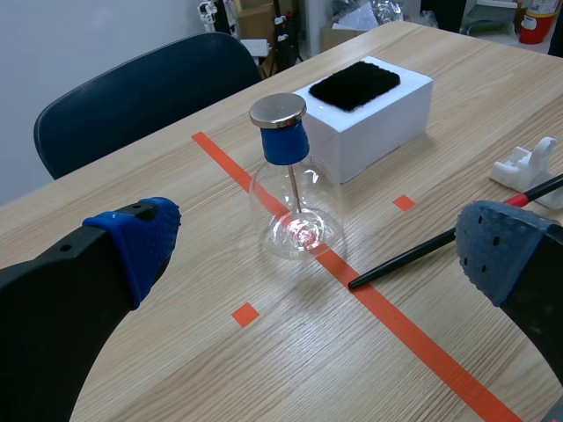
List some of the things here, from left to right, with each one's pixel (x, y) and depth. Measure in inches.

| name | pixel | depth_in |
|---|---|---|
| dark blue chair | [144, 95] | 24.0 |
| cardboard box | [256, 23] | 87.7 |
| cardboard box | [267, 68] | 87.4 |
| clear glass bottle | [296, 200] | 12.5 |
| cardboard box | [331, 38] | 87.1 |
| white foam box | [348, 142] | 15.6 |
| black fuzzy pad | [355, 85] | 16.7 |
| white plastic part | [524, 170] | 14.5 |
| red container | [537, 23] | 76.5 |

